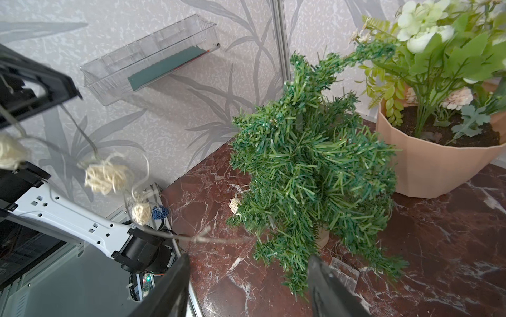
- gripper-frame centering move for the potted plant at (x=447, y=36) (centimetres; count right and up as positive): 28.7, 12.1
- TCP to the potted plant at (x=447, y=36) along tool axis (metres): 0.244
